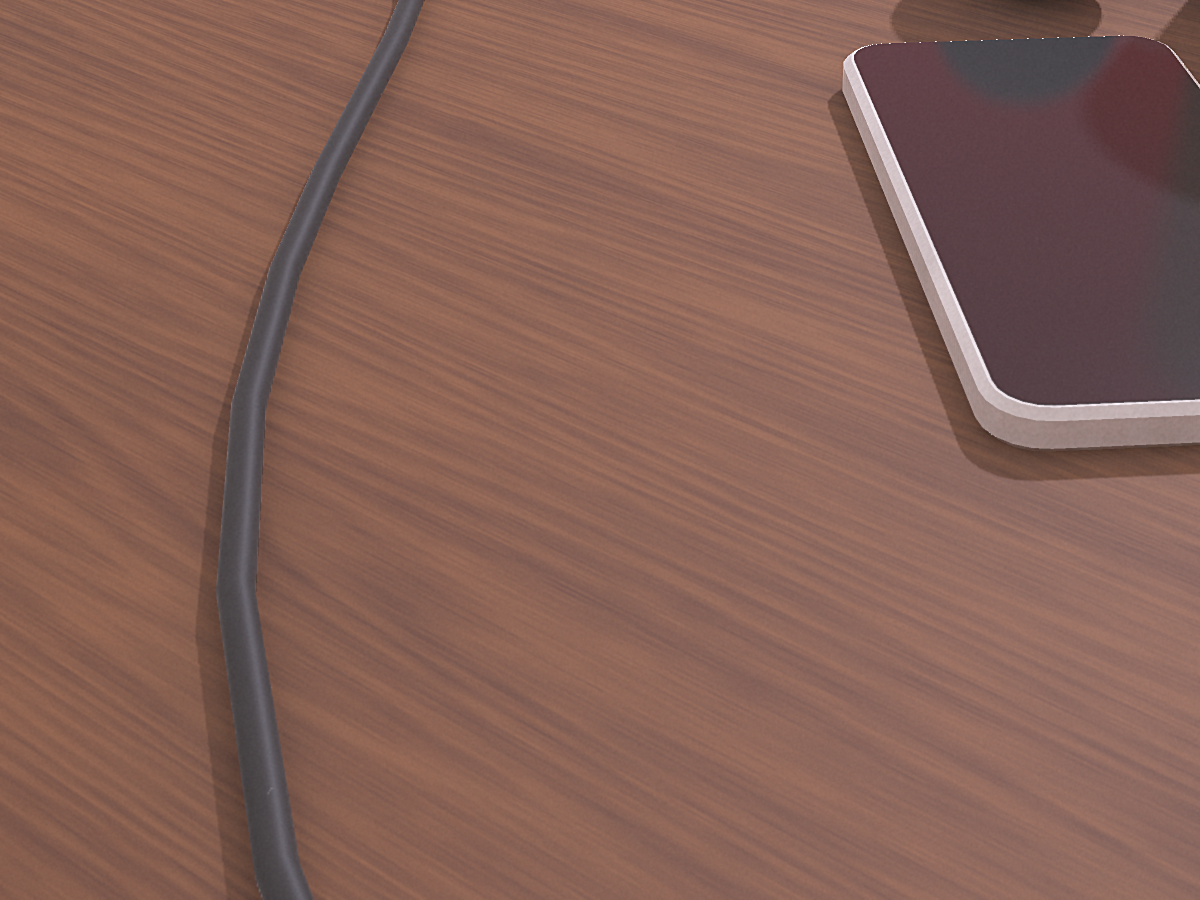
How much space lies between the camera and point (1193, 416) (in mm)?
314

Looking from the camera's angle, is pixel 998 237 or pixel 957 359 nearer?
pixel 957 359

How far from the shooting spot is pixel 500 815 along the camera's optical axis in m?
0.25

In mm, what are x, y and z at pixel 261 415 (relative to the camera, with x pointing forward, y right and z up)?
(320, -52, 5)

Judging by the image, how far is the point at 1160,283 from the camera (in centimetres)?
34.5

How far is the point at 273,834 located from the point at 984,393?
13.5 centimetres

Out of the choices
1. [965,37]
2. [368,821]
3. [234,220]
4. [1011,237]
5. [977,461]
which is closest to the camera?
[368,821]

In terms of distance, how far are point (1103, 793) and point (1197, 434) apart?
81mm

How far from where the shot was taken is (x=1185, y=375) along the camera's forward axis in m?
0.32

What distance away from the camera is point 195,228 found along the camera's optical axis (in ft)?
1.25

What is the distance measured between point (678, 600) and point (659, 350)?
0.07 m

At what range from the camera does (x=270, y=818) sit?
244mm

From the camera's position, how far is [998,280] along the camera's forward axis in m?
0.35

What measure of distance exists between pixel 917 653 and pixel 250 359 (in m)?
0.12

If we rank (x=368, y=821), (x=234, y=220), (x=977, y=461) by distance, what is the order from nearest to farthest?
1. (x=368, y=821)
2. (x=977, y=461)
3. (x=234, y=220)

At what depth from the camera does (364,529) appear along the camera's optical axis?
302mm

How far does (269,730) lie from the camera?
0.26 m

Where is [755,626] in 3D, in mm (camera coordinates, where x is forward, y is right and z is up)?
(283, 21, -24)

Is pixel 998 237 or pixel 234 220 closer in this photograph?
pixel 998 237

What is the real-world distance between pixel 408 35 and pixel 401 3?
0.044 ft

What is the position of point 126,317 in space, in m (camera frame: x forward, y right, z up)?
(0.354, -0.081, 0.023)

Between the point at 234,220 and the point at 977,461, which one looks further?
the point at 234,220

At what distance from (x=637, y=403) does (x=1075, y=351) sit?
69mm
